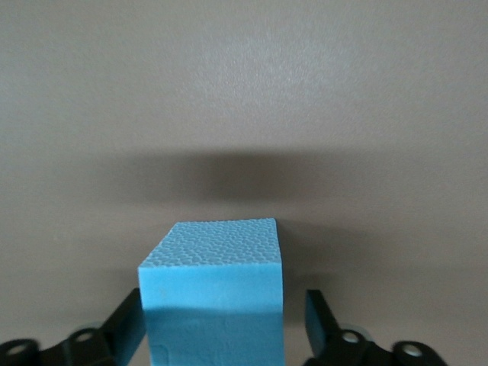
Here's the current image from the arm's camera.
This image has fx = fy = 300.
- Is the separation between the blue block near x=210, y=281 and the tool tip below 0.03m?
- no
